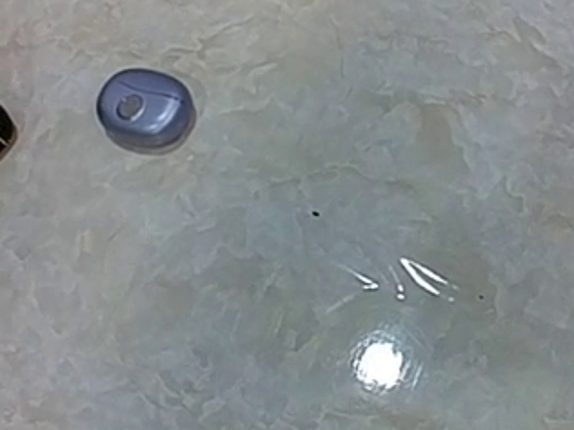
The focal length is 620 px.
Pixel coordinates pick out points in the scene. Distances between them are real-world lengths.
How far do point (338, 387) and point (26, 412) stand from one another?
0.185 metres

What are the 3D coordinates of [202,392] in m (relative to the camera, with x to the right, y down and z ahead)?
(-0.047, 0.095, 0.324)

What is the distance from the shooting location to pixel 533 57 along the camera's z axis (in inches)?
14.75

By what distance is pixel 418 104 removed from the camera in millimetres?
372

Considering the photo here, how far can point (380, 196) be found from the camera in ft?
1.155

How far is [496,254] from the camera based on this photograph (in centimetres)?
32.9

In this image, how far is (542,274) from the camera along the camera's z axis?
321 millimetres

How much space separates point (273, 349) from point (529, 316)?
0.140 m

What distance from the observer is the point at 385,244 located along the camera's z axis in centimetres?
34.1

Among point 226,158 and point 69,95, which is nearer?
point 226,158

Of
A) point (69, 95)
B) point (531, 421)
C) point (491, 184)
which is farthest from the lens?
point (69, 95)

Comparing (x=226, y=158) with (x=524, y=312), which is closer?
(x=524, y=312)

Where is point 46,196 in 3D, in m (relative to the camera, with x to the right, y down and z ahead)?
(-0.157, -0.012, 0.385)

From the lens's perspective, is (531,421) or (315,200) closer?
(531,421)

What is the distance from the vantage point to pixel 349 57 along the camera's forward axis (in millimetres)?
392

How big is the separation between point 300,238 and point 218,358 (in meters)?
0.081

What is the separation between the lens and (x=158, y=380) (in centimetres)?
33.0

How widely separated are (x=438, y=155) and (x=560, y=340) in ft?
0.422

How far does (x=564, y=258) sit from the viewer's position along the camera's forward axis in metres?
0.322

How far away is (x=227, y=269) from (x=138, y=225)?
0.064 m

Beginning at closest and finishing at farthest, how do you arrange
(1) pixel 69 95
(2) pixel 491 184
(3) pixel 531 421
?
(3) pixel 531 421 → (2) pixel 491 184 → (1) pixel 69 95

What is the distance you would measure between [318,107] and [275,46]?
5.9cm

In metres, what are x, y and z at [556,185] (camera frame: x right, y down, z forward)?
(0.158, -0.017, 0.339)
